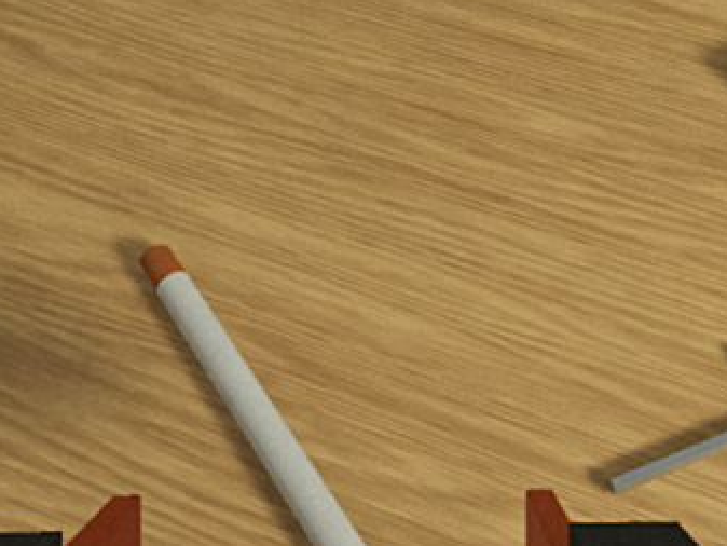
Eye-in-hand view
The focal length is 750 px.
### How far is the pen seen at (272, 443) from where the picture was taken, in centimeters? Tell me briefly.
In camera coordinates, the pen seen at (272, 443) has a depth of 20.6 centimeters.

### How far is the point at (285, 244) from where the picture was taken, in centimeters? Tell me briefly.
In camera coordinates, the point at (285, 244) has a depth of 25.1 centimeters.

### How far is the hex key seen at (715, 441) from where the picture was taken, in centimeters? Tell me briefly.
In camera coordinates, the hex key seen at (715, 441) has a depth of 20.6 centimeters.

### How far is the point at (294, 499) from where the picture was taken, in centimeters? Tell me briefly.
In camera coordinates, the point at (294, 499) has a depth of 20.0 centimeters.

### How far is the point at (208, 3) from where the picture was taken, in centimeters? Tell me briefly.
In camera coordinates, the point at (208, 3) has a depth of 31.8 centimeters.

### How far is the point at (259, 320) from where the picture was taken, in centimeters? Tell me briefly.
In camera coordinates, the point at (259, 320) has a depth of 23.7 centimeters.

